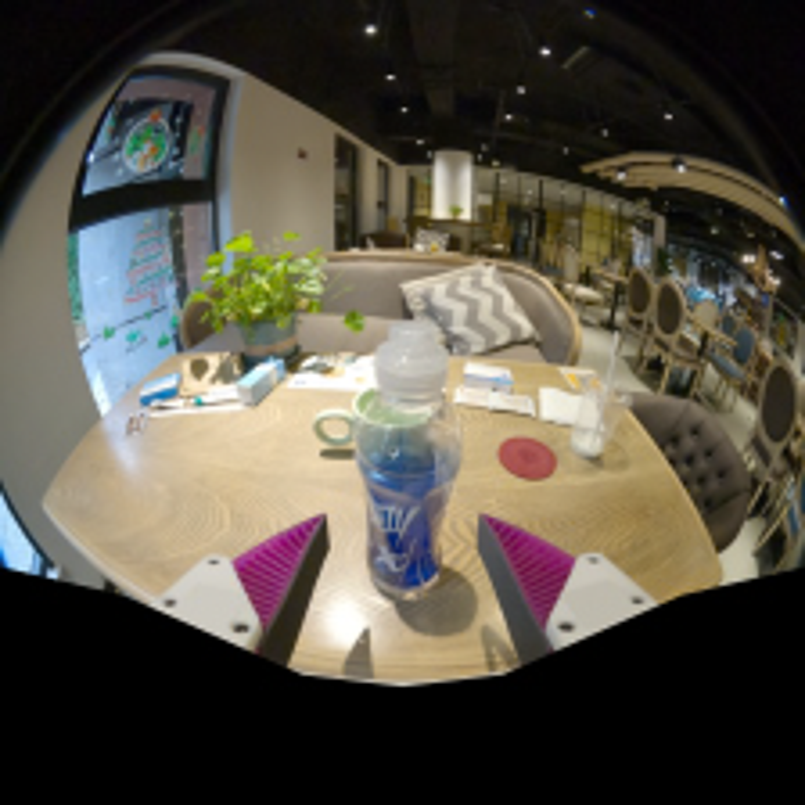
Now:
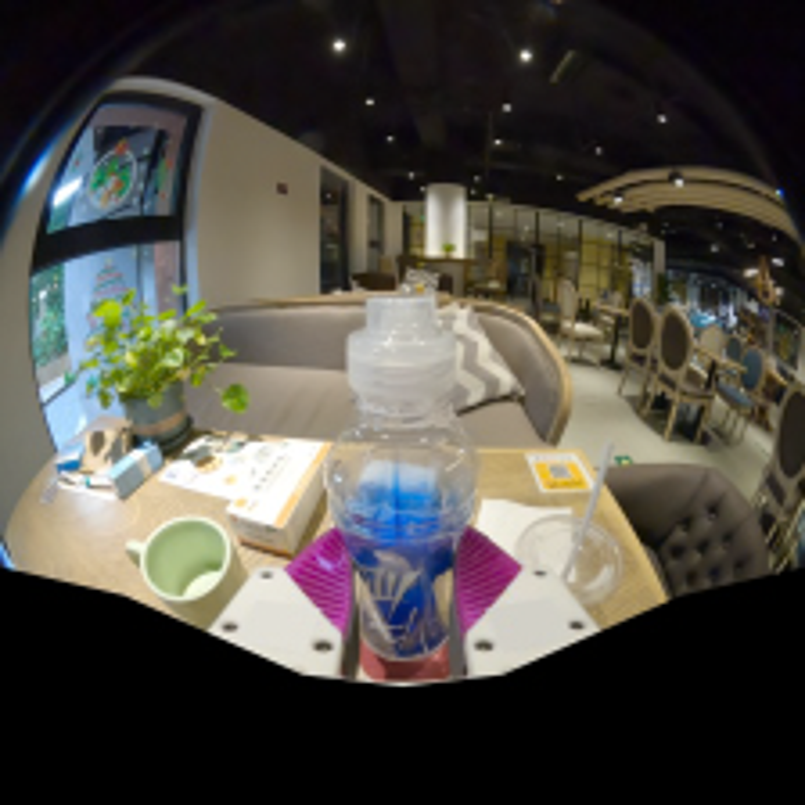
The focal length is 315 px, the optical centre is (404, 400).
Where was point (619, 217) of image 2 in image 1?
[622, 190]
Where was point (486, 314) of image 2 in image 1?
[506, 272]
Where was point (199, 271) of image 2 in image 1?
[233, 229]
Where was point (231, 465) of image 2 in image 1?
[354, 371]
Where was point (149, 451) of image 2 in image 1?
[276, 364]
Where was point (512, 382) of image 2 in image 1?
[531, 330]
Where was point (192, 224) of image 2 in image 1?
[225, 187]
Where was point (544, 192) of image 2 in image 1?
[549, 162]
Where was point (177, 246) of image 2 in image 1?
[210, 207]
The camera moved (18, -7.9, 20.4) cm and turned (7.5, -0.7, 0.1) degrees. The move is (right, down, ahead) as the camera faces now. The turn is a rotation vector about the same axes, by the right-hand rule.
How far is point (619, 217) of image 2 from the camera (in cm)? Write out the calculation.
Match in image 1: (622, 190)
Lens distortion: too large to triangulate
Estimated depth ≈ 428.0 cm
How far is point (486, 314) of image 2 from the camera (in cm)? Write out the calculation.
Match in image 1: (506, 272)
Lens distortion: too large to triangulate
Estimated depth ≈ 129.9 cm
